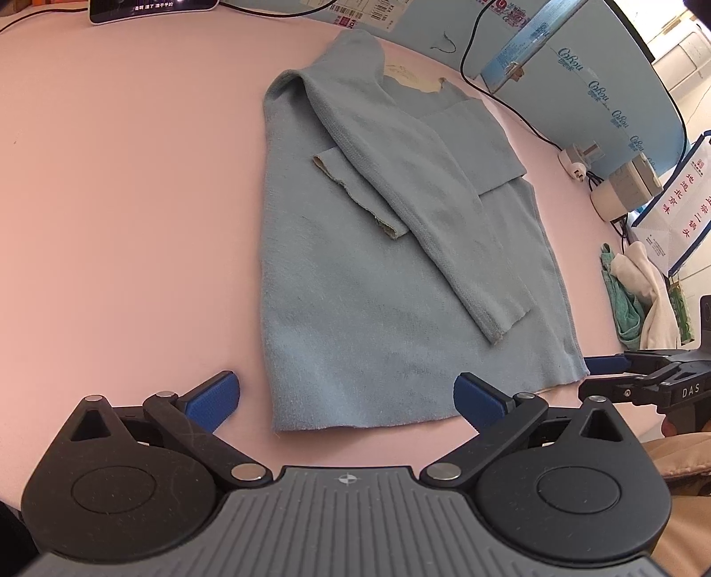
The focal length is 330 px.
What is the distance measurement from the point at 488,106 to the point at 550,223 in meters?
0.204

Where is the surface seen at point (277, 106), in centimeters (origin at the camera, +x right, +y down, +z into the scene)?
(-4.9, -13.6, 20.8)

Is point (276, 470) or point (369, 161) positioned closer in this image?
point (276, 470)

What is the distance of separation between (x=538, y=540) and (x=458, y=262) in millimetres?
200

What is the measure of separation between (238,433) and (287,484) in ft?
0.303

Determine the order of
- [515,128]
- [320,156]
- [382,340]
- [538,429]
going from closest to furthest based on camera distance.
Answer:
[538,429], [382,340], [320,156], [515,128]

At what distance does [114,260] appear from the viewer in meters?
0.139

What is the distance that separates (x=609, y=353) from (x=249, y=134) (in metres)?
0.451

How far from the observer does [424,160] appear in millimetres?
240

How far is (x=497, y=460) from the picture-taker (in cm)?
6.2

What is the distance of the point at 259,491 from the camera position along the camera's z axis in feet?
0.180

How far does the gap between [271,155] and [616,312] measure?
460 mm

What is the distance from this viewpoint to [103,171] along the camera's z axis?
148mm

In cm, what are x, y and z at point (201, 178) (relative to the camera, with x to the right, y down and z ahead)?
(-8.5, -6.9, 17.4)

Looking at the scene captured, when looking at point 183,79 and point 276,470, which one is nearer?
point 276,470

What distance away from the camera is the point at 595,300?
1.102 feet

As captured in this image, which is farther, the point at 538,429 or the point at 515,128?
the point at 515,128

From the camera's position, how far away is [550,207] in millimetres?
358

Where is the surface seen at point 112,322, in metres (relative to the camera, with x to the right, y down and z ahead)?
(-0.111, 0.013, 0.130)

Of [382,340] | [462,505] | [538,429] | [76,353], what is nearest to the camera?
[462,505]

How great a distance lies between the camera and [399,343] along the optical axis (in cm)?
18.4

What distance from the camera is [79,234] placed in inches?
5.23

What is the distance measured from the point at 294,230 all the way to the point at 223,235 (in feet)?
0.128
